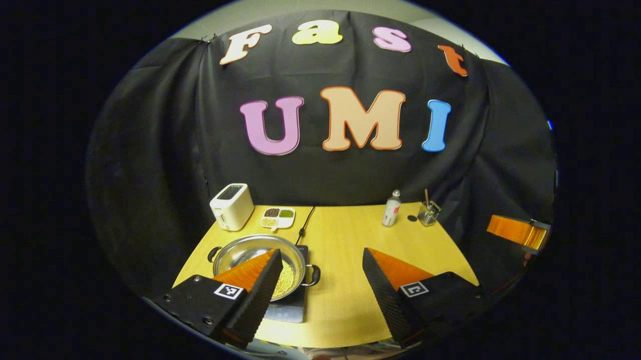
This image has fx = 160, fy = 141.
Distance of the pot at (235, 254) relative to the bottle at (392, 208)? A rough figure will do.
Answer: About 56 cm
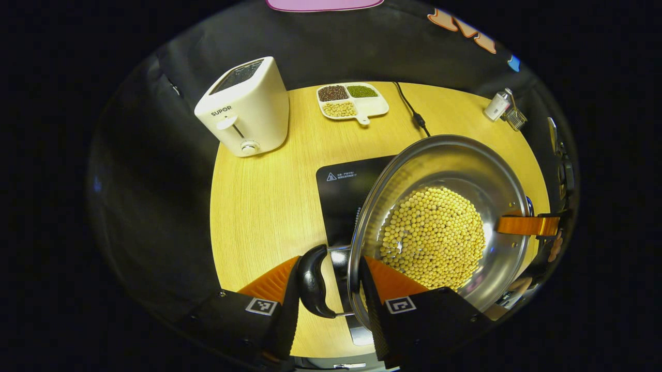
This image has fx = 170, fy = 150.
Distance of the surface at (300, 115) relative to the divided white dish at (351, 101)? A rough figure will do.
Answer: About 12 cm
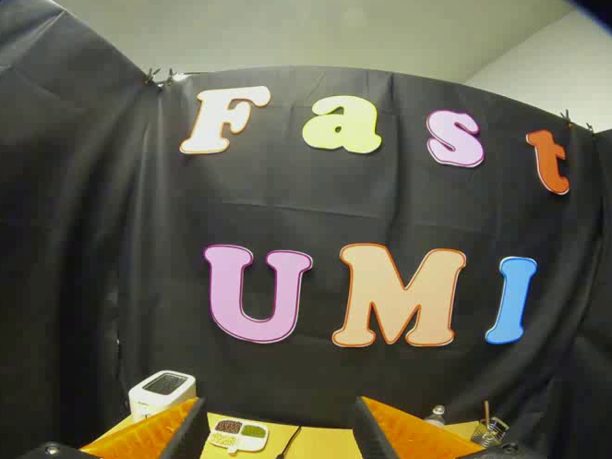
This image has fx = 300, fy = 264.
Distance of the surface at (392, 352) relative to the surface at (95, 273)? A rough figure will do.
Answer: About 87 cm
